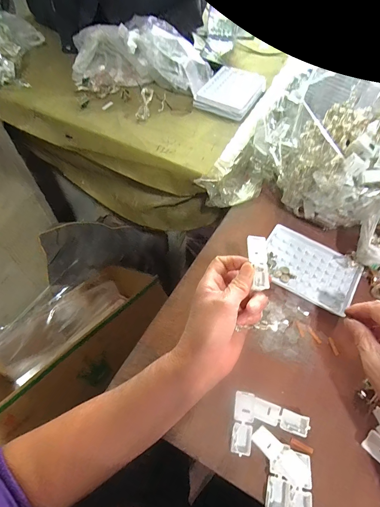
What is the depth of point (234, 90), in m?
0.522
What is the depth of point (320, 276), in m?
0.390
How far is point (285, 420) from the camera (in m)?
0.285
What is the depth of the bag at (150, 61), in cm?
51.8
